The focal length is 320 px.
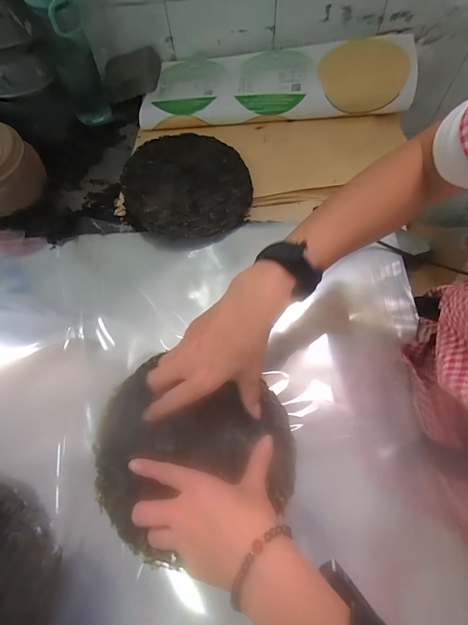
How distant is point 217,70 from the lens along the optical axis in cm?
62.4

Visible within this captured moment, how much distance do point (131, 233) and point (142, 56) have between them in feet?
1.22

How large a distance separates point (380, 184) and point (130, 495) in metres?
0.37

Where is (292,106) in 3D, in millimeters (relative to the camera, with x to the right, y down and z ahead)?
(106, -374, 584)

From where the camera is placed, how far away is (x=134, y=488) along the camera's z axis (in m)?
0.32

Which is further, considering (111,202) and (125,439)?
(111,202)

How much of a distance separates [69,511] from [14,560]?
0.198ft

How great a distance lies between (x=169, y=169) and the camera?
1.753 feet

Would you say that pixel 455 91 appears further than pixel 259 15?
Yes

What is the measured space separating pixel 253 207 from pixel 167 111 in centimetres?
26.1

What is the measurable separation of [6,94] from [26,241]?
24.5 centimetres

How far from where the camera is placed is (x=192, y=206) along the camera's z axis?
509 mm

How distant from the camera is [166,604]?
35.1 cm

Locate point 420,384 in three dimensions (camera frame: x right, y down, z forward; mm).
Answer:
(211, 81, 364)

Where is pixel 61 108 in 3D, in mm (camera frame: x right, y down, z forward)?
(-320, -378, 599)

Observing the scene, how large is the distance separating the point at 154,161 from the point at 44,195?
21.0 centimetres

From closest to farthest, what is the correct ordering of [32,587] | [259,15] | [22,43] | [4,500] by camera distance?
[32,587] → [4,500] → [22,43] → [259,15]

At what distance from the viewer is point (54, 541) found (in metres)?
0.35

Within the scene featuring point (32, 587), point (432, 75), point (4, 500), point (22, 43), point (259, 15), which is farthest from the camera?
point (432, 75)

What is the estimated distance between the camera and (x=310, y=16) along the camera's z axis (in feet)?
2.01

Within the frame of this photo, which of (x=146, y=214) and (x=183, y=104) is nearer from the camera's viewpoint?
(x=146, y=214)

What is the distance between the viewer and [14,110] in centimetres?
56.3

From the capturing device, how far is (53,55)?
0.54m
